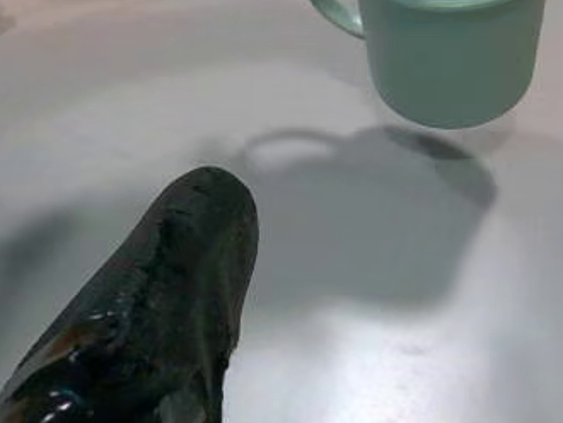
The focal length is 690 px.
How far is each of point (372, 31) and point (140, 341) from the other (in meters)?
0.23

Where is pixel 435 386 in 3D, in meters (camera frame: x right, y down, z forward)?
(0.054, 0.061, 0.243)

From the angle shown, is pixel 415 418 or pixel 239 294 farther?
pixel 415 418

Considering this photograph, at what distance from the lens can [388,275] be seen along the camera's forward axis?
0.28 metres

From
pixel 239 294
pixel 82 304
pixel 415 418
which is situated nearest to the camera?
pixel 82 304

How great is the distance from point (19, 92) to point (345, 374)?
0.736 ft

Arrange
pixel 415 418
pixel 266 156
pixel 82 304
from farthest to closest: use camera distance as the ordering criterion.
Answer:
pixel 266 156
pixel 415 418
pixel 82 304

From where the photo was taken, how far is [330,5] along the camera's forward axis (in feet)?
1.02

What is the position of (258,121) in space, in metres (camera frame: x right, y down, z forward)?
(-0.011, -0.045, 0.350)

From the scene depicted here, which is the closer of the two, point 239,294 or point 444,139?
point 239,294

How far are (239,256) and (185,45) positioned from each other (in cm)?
33.0

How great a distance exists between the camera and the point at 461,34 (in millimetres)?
248

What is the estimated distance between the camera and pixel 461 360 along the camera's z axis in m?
0.25

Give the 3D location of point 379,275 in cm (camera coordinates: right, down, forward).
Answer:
(4.0, 2.6, 27.9)

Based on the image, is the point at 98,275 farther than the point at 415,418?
No

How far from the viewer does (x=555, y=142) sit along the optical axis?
13.75 inches

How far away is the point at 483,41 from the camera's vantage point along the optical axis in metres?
0.25

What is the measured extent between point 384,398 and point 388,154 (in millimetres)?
133

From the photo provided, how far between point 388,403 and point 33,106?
0.746ft

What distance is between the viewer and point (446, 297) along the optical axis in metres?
0.27

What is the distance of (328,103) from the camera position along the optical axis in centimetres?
36.5

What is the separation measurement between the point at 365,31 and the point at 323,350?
0.433 feet

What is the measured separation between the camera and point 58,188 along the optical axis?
1.021ft
